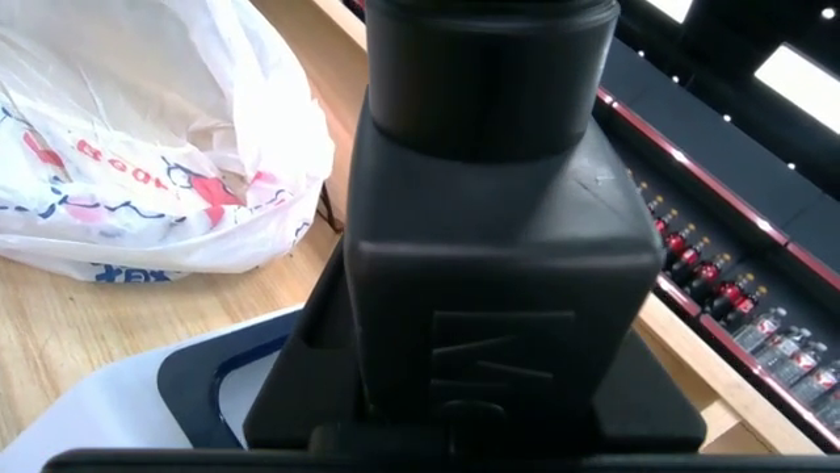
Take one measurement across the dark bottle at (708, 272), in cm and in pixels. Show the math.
Physical span ≈ 20.4 cm
Edge pixels: (693, 298), (718, 255)
Span in the image = √((718 - 693)² + (298 - 255)²) = 50 px
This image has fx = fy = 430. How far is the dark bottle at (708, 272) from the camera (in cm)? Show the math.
Depth = focal length · physical span / span in the image = 430 · 20.4 / 50 = 175.4 cm
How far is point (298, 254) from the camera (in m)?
0.364
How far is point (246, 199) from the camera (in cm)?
33.6
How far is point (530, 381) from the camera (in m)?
0.062
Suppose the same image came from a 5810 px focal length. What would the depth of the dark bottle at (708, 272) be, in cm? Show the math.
Depth = focal length · physical span / span in the image = 5810 · 20.4 / 50 = 2370.5 cm
